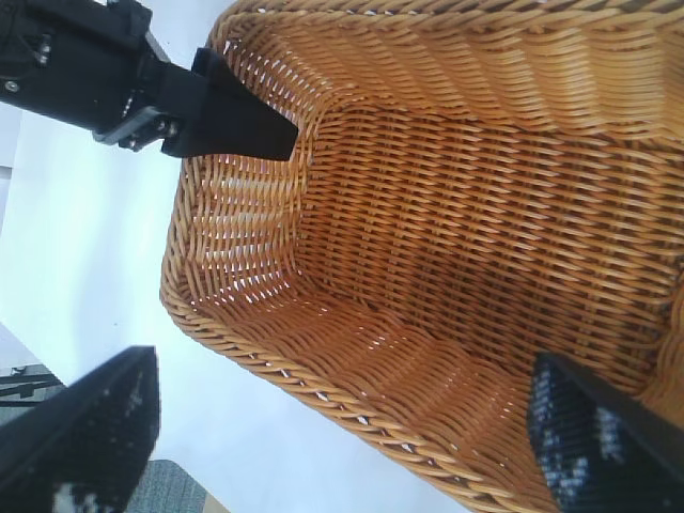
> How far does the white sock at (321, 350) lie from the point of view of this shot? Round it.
I don't see the white sock anywhere in the frame.
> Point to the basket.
(449, 214)
